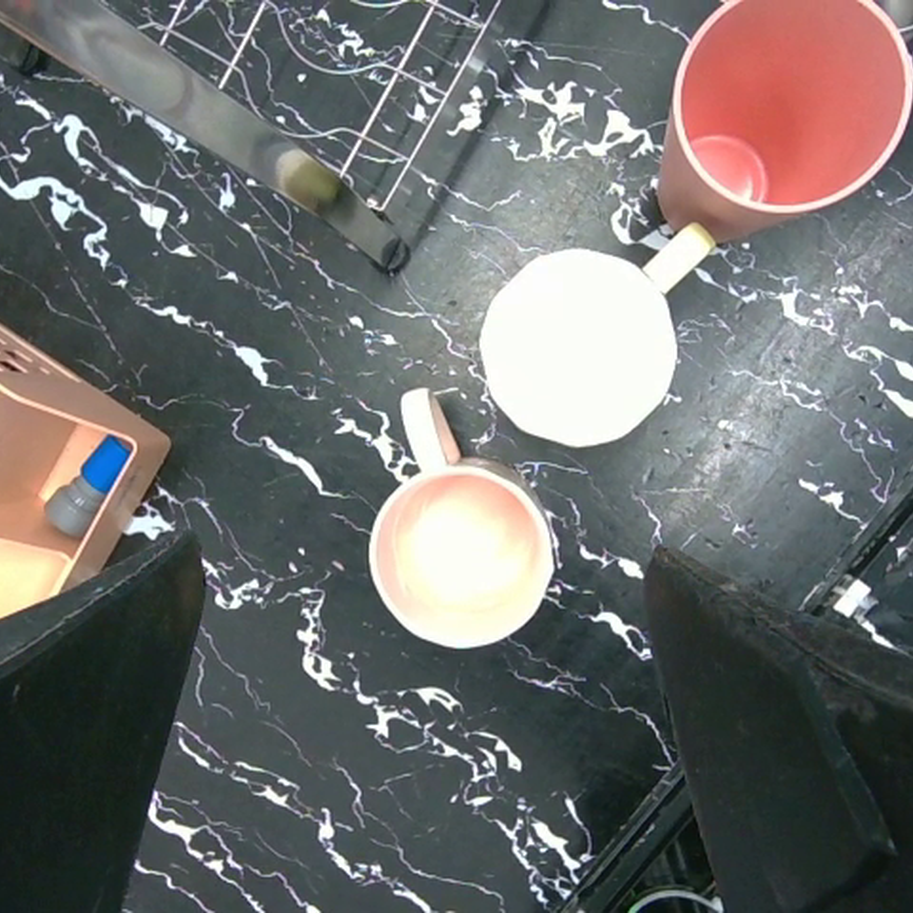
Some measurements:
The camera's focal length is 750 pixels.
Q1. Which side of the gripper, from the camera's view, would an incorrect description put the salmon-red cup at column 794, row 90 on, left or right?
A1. left

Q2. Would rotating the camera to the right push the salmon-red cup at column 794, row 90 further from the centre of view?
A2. no

